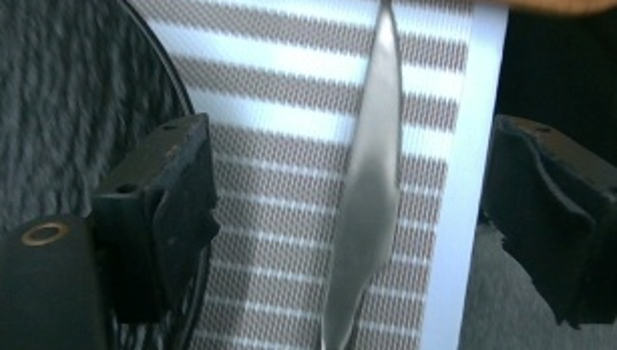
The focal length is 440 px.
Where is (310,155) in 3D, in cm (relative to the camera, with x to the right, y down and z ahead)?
(0.1, -0.7, 16.3)

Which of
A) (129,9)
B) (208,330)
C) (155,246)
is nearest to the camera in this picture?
(155,246)

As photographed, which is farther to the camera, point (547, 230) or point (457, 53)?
point (457, 53)

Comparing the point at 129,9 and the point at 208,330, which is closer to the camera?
the point at 129,9

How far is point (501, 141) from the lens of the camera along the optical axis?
0.102 metres

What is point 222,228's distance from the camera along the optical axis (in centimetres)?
16.4

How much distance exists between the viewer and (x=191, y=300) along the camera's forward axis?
0.137 m

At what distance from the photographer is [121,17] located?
143 mm

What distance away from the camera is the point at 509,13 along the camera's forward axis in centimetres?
16.1

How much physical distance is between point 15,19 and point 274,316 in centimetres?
13.9

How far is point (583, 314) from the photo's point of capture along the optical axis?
0.079 meters

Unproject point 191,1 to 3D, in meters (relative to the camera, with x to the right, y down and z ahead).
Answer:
(-0.044, -0.066, 0.164)

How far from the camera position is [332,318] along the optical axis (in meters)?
0.159

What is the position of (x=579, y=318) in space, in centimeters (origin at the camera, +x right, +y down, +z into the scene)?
(5.0, 2.7, 8.0)

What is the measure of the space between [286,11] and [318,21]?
0.042ft

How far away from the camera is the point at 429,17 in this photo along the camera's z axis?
16.2 centimetres

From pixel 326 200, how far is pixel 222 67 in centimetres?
6.3

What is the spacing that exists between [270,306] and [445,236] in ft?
0.229

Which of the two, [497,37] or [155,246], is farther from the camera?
[497,37]

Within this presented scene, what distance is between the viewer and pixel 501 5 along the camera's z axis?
16.1cm

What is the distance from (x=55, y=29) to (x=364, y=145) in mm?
115

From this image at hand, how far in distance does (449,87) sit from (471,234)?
55 millimetres

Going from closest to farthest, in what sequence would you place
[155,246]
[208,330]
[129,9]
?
[155,246] → [129,9] → [208,330]
